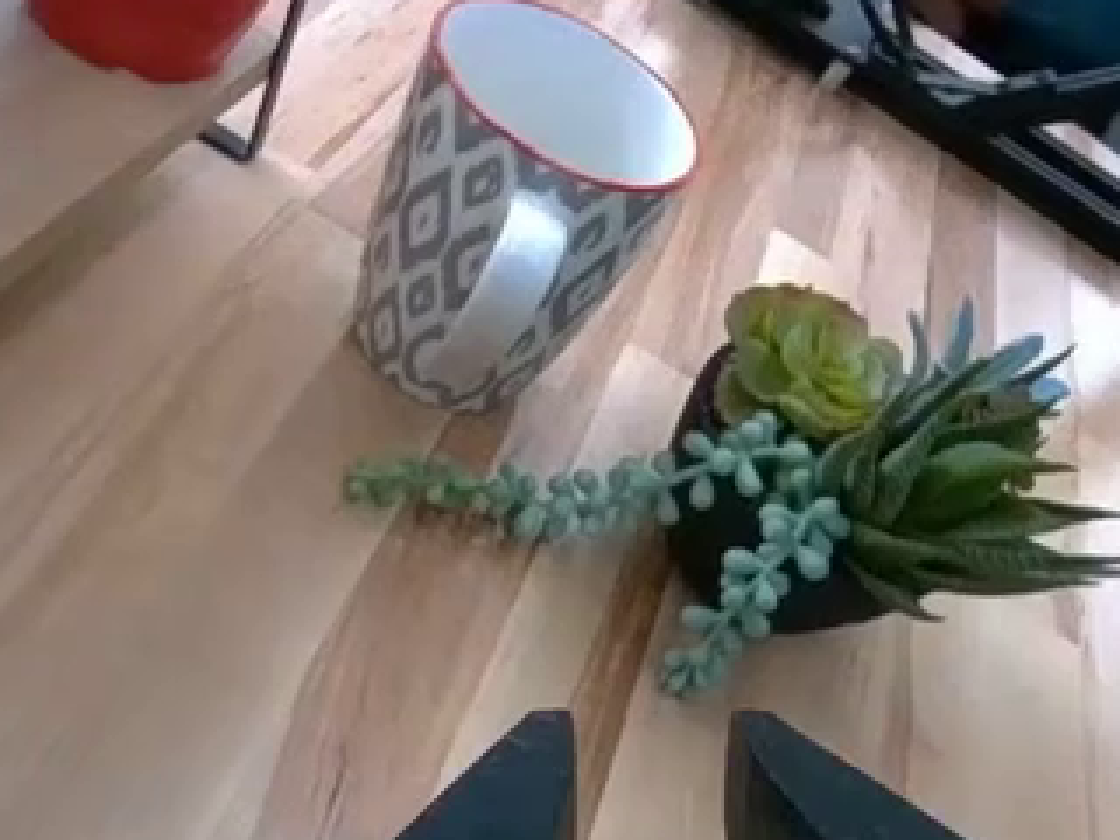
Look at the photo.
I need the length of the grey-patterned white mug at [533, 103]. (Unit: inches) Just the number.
4.9
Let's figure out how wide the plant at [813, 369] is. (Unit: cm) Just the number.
5.3
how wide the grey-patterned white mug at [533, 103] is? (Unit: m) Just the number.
0.076
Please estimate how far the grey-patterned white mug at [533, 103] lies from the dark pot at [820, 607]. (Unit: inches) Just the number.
7.0
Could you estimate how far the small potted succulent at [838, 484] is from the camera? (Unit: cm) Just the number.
32.3
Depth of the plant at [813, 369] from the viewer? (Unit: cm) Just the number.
34.5
